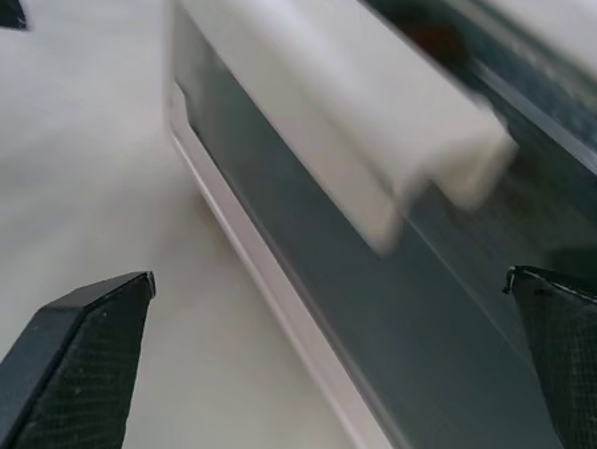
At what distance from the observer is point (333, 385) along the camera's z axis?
0.217 m

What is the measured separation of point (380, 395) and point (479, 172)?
112mm

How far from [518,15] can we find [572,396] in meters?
0.068

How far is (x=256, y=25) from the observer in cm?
12.6

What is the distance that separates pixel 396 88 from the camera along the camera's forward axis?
0.103 metres

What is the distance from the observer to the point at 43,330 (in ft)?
0.232

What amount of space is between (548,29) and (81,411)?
9.7 centimetres

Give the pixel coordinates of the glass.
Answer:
(451, 324)

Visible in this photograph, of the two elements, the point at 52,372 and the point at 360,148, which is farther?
the point at 360,148

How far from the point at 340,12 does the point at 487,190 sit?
0.051m

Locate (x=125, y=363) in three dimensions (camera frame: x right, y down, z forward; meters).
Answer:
(-0.028, 0.023, 0.086)

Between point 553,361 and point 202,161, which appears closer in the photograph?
point 553,361

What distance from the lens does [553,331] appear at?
84mm

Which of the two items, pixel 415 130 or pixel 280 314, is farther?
pixel 280 314

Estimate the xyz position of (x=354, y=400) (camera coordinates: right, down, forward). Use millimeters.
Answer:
(22, 68, 200)

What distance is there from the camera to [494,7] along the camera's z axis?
0.101 m

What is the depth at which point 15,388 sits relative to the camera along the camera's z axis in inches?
2.40

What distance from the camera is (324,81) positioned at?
0.355 ft
